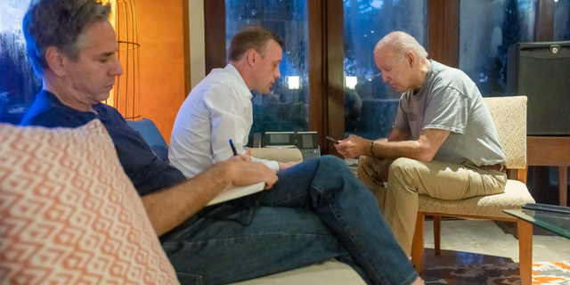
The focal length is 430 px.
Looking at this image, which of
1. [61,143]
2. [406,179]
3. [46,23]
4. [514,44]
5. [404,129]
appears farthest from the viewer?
[514,44]

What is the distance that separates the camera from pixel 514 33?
124 inches

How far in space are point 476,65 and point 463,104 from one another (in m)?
1.35

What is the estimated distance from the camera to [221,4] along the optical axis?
9.56ft

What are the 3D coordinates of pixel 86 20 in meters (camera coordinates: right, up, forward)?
(-0.47, 0.29, 1.04)

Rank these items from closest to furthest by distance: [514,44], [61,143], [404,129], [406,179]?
[61,143], [406,179], [404,129], [514,44]

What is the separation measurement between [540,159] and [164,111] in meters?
2.33

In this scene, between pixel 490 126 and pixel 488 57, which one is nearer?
pixel 490 126

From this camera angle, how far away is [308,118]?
3.12 meters

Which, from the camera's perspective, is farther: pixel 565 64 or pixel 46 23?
pixel 565 64

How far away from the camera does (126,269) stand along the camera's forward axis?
59cm

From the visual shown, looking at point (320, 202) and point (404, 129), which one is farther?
point (404, 129)

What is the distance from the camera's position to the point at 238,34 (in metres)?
1.77

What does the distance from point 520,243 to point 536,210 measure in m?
0.52

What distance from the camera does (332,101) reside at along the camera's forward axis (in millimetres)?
3074

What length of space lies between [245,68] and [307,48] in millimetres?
1427

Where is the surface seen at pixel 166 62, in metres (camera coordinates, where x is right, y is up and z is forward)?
(-0.74, 0.50, 2.71)

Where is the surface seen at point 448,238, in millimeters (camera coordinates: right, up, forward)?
(1038, -608, 2754)

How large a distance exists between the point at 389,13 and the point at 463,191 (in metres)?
1.62

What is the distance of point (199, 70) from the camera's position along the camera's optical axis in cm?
279

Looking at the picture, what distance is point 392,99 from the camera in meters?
3.20

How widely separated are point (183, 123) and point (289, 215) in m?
0.63

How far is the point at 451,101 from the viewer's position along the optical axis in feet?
6.51
